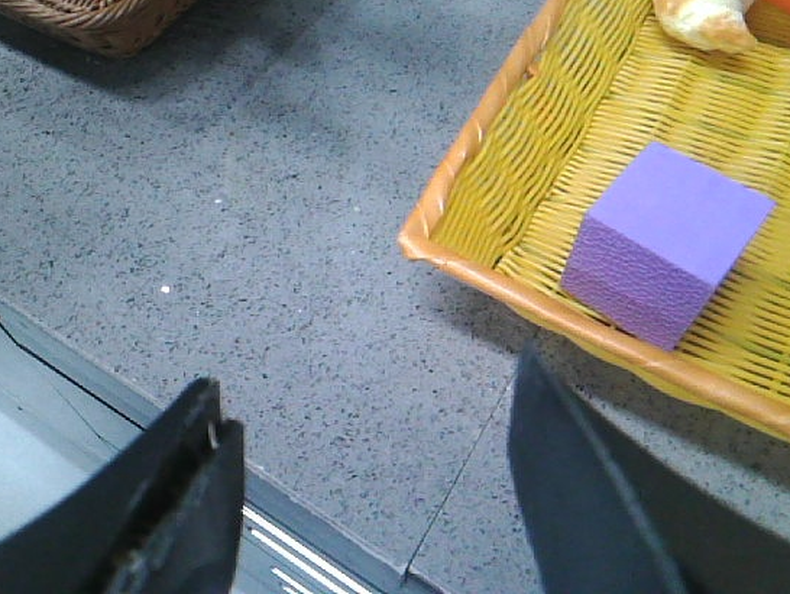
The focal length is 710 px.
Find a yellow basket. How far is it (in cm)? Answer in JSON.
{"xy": [595, 86], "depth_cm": 43.3}
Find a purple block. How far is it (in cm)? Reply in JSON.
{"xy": [672, 225], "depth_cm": 30.6}
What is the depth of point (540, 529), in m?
0.10
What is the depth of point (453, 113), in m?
0.45
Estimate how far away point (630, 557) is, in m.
0.07
